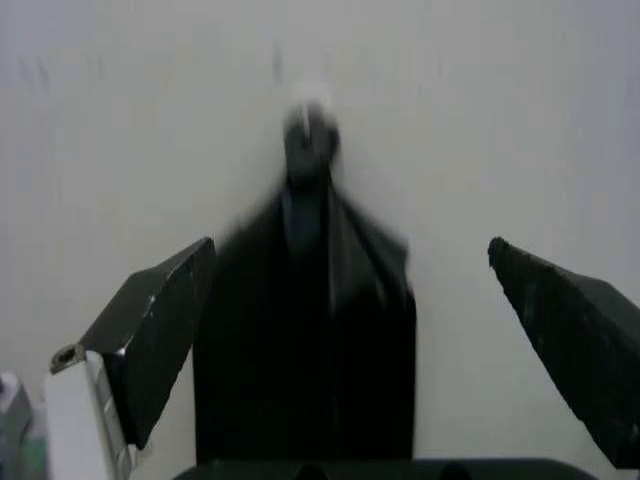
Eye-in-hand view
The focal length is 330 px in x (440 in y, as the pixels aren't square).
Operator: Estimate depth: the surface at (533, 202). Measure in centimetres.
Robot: Somewhere near 40.3cm.
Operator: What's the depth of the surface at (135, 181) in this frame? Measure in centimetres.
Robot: That's 49.1cm.
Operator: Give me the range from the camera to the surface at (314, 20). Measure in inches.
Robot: Somewhere near 16.8in.
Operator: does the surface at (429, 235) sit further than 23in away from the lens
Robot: no
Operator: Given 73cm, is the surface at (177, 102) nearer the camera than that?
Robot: yes
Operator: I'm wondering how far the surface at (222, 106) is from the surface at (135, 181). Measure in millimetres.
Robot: Approximately 164mm.
